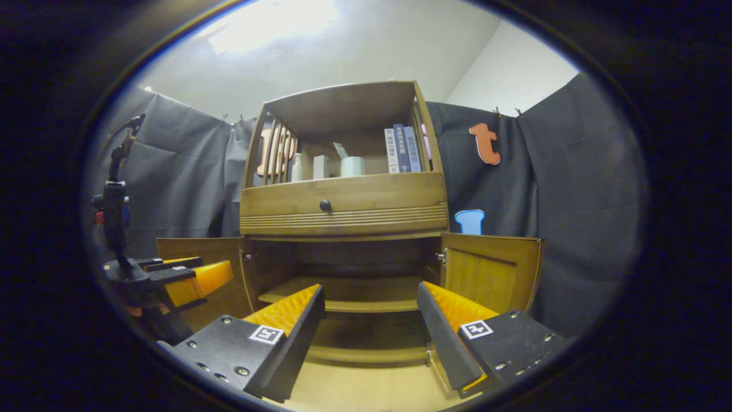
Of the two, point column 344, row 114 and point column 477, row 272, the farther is point column 344, row 114.
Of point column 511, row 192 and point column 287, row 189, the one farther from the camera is point column 511, row 192.
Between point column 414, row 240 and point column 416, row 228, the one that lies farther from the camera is point column 414, row 240.
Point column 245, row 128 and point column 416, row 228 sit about 1088 mm from each other.
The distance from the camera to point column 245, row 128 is 809 mm.
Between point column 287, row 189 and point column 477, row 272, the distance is 453 mm.
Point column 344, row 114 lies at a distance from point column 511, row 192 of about 917 mm.
